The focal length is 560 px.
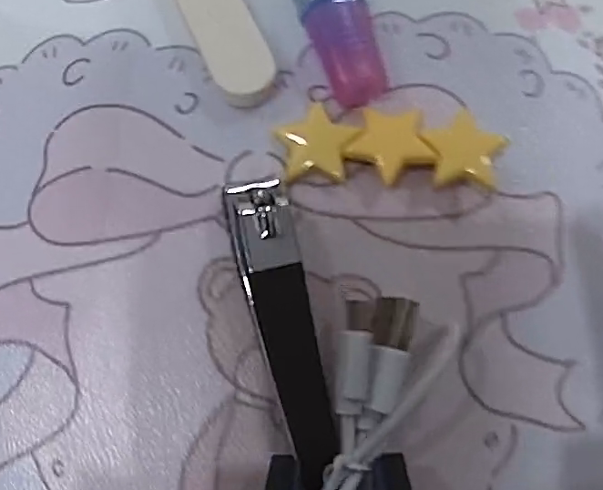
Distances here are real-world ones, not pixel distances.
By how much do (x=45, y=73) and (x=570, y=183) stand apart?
0.509ft

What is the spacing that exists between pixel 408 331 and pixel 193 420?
55 mm

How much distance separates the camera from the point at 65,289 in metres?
0.135

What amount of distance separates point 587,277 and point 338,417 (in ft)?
0.256

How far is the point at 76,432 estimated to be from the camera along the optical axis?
0.414 feet

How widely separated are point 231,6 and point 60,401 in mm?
114

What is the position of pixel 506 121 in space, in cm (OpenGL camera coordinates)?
(5.7, 3.6, -14.9)

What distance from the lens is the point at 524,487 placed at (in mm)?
125

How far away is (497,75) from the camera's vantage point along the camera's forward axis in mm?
153

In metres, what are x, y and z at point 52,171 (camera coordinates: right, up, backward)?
(-0.068, 0.022, -0.142)

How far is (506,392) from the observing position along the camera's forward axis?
131 millimetres

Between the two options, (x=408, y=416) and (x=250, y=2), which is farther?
(x=250, y=2)

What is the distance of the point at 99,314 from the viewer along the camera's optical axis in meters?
0.133

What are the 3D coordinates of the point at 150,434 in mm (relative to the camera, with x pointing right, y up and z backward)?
(-37, -45, -127)

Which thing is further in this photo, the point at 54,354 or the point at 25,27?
the point at 25,27

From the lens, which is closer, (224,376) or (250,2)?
(224,376)

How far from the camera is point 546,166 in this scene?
0.480ft

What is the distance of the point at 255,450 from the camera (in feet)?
0.415

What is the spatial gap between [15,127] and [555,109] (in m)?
0.156

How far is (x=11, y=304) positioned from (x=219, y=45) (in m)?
0.087

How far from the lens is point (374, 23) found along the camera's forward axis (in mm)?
156
